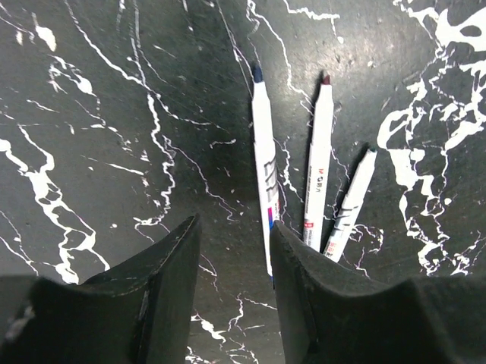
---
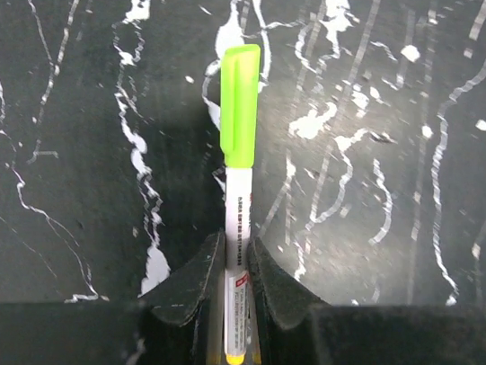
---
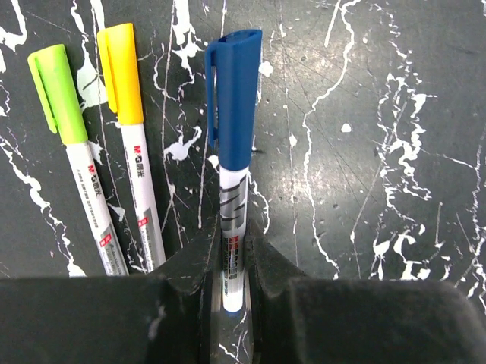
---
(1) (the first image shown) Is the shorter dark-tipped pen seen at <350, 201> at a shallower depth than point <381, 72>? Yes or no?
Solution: no
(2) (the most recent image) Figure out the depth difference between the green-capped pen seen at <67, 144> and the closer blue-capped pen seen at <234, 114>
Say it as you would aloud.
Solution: five centimetres
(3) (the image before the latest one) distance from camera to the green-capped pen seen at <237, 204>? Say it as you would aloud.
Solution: thirteen centimetres
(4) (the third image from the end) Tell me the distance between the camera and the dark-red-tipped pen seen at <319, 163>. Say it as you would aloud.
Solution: fifteen centimetres
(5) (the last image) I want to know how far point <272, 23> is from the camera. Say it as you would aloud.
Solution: thirteen centimetres
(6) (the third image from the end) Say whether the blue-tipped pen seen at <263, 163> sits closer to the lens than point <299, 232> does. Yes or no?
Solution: yes
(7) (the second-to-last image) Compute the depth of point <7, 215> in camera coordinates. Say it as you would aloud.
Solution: sixteen centimetres
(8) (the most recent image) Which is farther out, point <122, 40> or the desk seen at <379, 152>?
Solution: the desk seen at <379, 152>
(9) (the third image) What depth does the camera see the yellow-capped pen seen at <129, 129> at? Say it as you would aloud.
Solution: thirteen centimetres
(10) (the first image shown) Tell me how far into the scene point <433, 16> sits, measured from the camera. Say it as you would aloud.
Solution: twelve centimetres
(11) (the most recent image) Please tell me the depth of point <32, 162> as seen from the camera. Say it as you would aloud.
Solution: fifteen centimetres
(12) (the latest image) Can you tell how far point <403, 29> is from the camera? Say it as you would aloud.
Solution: thirteen centimetres
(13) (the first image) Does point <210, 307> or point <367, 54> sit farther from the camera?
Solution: point <210, 307>
